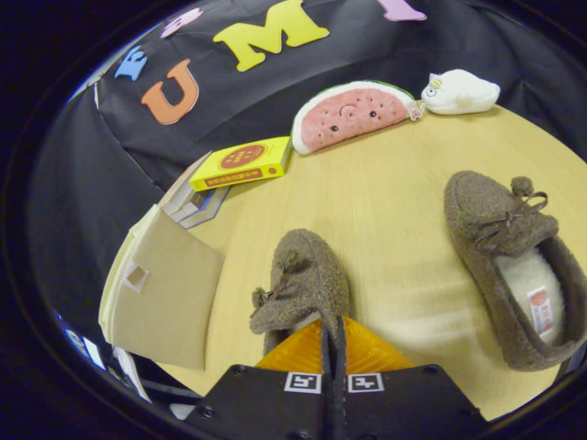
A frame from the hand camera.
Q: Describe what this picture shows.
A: A gripper reaches toward one of two brown fuzzy shoes on a wooden table, with plush toys, a yellow box and other items arranged around the edge.
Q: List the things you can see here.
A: There are two brown shoes, a watermelon plush, a white plush, a yellow box, a tan book-like item, colorful letters on dark fabric, a wooden table and a gripper.
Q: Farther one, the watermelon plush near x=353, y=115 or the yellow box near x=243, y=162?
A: the yellow box
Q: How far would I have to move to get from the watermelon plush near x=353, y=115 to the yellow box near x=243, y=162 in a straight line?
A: roughly 0.298 m
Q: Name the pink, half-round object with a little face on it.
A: It is a plush toy shaped like a slice of watermelon.
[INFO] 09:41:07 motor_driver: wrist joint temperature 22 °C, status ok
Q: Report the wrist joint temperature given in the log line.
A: The wrist joint temperature is 22 °C.
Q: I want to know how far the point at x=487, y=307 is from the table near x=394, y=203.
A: roughly 0.193 m
